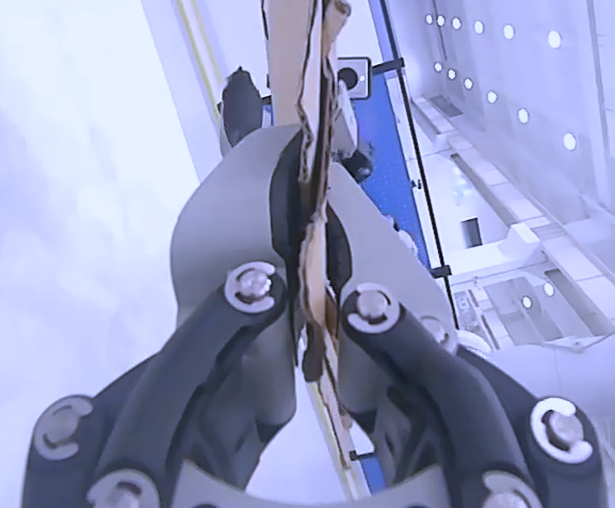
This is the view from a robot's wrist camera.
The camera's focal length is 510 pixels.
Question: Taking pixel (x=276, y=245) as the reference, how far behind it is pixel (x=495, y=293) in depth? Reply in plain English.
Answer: Taking pixel (x=276, y=245) as the reference, pixel (x=495, y=293) is farther away by 670 centimeters.

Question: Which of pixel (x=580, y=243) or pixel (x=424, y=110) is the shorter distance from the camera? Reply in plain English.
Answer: Of pixel (x=580, y=243) and pixel (x=424, y=110), the shallower in depth is pixel (x=580, y=243).

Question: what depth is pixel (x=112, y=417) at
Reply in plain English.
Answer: The distance between the lens and pixel (x=112, y=417) is 8 centimeters.

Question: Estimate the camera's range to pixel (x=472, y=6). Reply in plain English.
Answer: As far as I can tell, pixel (x=472, y=6) is 678 centimeters from the camera.

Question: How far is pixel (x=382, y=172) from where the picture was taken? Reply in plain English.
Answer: The z-distance from the camera to pixel (x=382, y=172) is 324 centimeters.

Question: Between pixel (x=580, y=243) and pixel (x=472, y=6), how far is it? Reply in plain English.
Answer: The segment joining pixel (x=472, y=6) and pixel (x=580, y=243) has a length of 360 centimeters.

